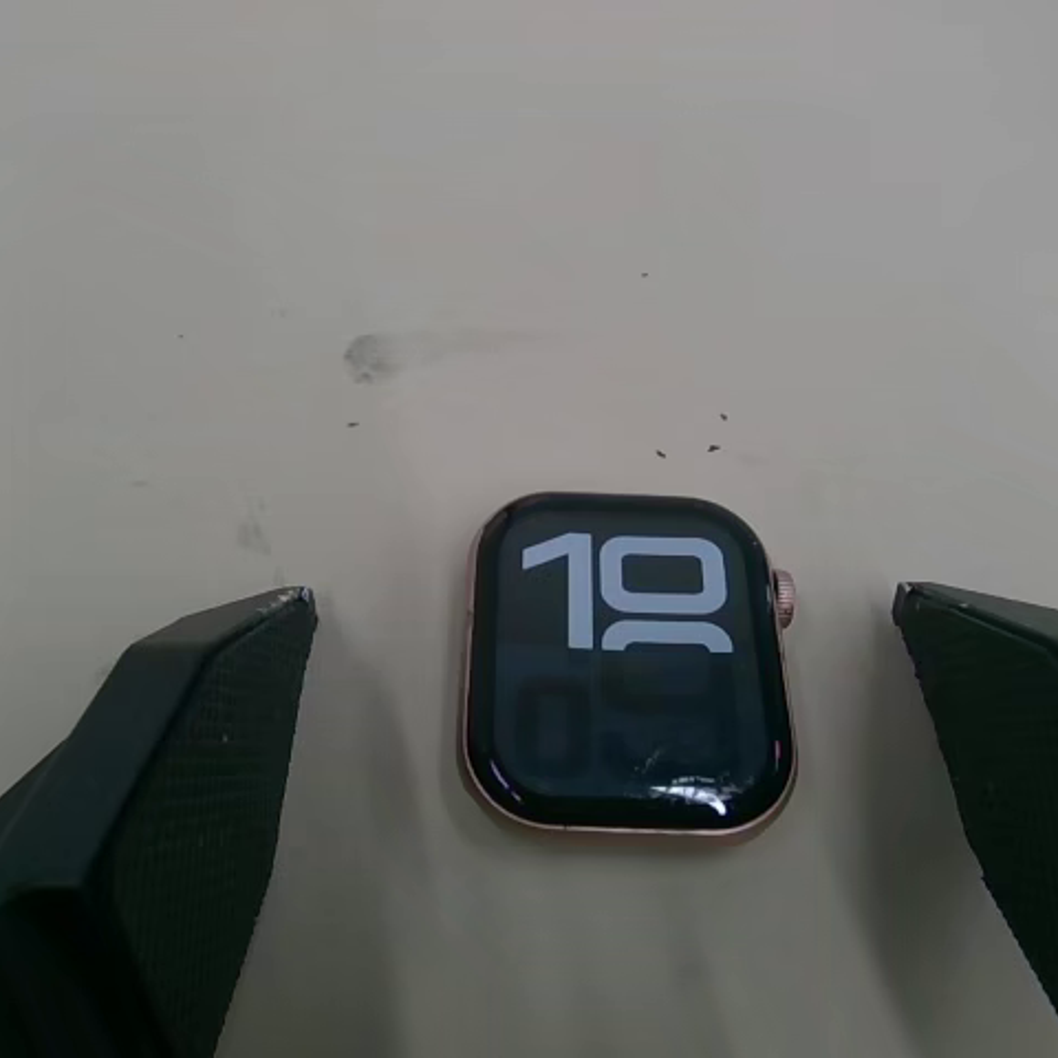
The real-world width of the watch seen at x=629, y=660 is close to 0.04 metres.
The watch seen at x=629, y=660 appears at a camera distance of 0.10 metres.
